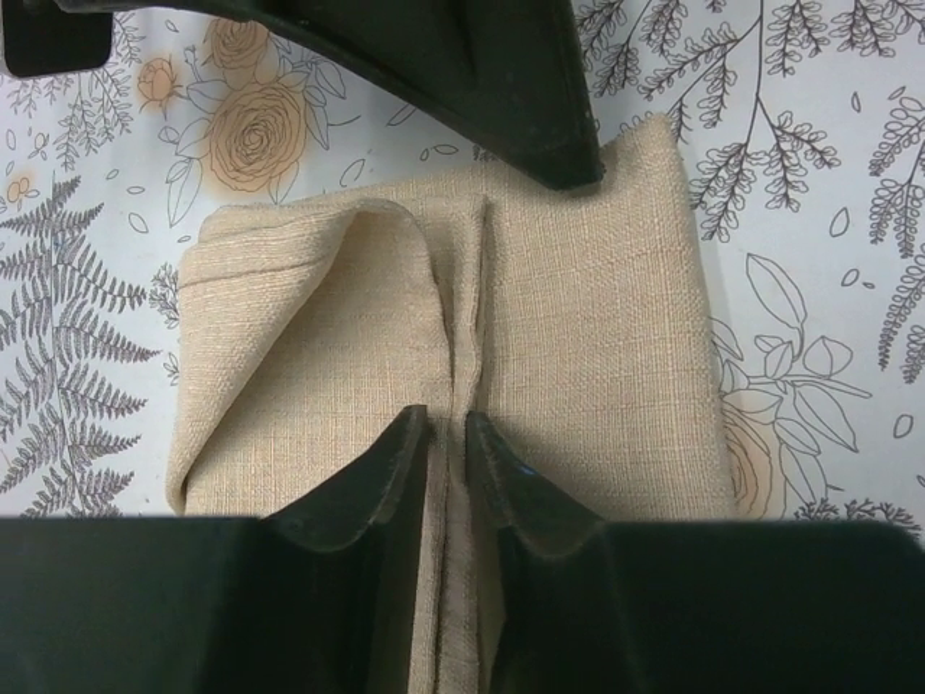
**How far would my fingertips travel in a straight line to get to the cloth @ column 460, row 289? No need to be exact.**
0.04 m

